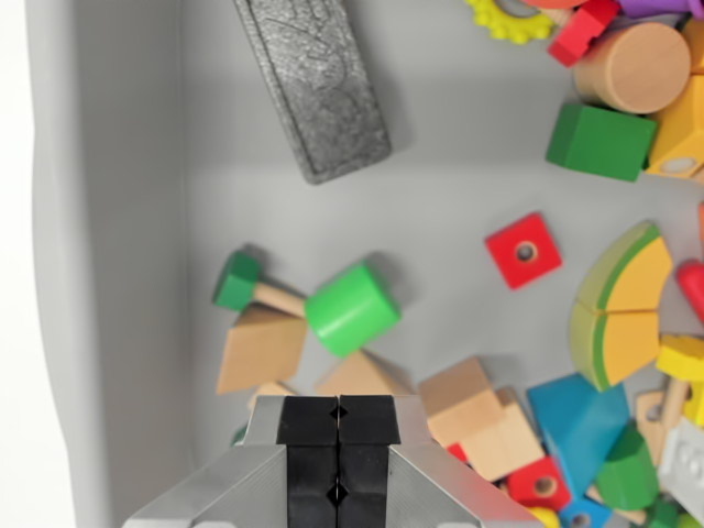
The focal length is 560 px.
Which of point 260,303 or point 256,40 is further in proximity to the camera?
point 260,303

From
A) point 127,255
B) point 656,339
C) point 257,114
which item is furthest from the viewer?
point 656,339

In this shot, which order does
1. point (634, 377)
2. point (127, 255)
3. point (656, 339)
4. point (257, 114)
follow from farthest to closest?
1. point (634, 377)
2. point (656, 339)
3. point (257, 114)
4. point (127, 255)

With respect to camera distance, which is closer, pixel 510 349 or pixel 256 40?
pixel 256 40

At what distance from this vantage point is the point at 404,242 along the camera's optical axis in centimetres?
34.8

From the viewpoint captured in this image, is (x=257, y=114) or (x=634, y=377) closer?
(x=257, y=114)

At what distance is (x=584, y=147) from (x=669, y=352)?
14.7cm

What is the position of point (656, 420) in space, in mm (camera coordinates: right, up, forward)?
(202, -106, 382)

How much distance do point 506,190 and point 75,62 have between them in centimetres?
23.7

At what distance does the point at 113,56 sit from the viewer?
0.782 feet

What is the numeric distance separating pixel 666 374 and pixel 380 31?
0.291 m

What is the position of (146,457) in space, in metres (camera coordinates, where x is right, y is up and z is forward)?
(-0.117, -0.105, 0.308)

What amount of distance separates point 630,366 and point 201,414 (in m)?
0.280

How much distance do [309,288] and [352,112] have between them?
4.57 inches

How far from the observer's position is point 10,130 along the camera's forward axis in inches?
12.99

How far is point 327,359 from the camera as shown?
371 millimetres

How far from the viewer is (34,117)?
0.702 feet

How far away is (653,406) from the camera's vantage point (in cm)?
38.1

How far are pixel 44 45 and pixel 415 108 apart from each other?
0.190 meters

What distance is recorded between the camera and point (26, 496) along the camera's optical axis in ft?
1.333

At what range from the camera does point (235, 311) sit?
0.356 meters

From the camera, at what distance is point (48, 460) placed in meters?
0.397

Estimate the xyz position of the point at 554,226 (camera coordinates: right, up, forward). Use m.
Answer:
(0.121, 0.025, 0.347)
